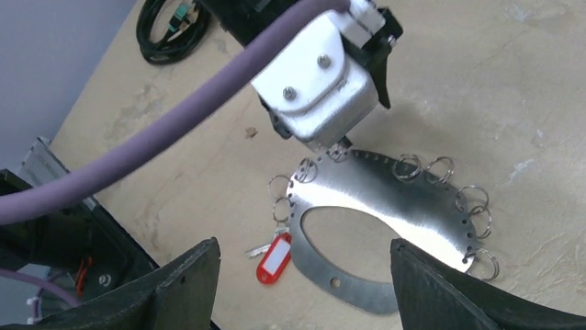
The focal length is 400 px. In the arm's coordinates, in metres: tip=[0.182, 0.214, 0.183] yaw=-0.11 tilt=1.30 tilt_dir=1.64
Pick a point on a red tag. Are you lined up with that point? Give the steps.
Red tag: at (274, 259)
Where the gripper would land if it went straight down: (434, 319)
Gap right in the picture ≈ -0.130 m
Gap up in the picture ≈ 0.060 m
Picture right, in the arm's axes = (cos(yaw), sin(yaw)) = (cos(-0.11), sin(-0.11)) = (0.994, -0.110)
Picture up, in the arm's axes = (-sin(yaw), cos(yaw)) = (0.110, 0.994)
Move = gap right · picture right + gap up · picture up = -0.130 · (0.994, -0.110) + 0.060 · (0.110, 0.994) = (-0.123, 0.074) m
Target = tip + move = (0.182, 0.214) + (-0.123, 0.074) = (0.059, 0.288) m
Length of the move = √((-0.123)² + 0.074²) = 0.144 m
Lined up (within 0.02 m)? 0.144 ≥ 0.02, so no
